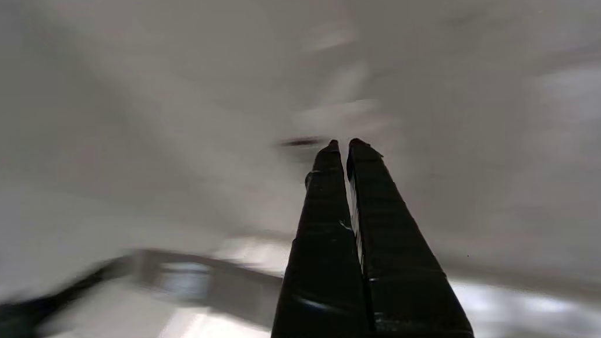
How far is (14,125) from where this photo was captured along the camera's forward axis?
2.278 ft

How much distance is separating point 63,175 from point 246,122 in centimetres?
41.2

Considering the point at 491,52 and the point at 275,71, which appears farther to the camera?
the point at 275,71

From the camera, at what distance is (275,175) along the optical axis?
2.231 feet

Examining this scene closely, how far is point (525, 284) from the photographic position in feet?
1.821

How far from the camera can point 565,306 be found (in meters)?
0.519

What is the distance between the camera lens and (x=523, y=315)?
1.774 feet

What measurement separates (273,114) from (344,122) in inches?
4.66

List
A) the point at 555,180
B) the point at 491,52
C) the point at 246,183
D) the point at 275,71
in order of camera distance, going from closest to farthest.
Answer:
the point at 491,52 < the point at 555,180 < the point at 275,71 < the point at 246,183

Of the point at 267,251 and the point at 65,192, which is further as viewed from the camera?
the point at 267,251

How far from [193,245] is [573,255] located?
2.591 feet

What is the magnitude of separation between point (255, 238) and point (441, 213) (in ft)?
1.773

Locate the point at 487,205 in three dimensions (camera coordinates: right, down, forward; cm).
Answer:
(24.0, 4.7, 47.1)

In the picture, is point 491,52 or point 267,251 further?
point 267,251

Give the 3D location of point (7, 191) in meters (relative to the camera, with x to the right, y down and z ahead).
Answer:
(-0.513, 0.039, 0.690)

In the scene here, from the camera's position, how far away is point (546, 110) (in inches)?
13.30

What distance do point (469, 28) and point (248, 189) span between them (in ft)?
1.759

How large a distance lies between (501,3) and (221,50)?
336 millimetres

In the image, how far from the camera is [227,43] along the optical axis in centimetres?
48.4

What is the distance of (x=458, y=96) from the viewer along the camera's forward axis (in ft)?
1.231

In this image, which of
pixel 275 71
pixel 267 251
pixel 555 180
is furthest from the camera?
pixel 267 251

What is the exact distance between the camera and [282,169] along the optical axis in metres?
0.654

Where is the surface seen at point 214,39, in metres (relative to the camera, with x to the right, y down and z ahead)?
(-0.108, -0.166, 0.490)
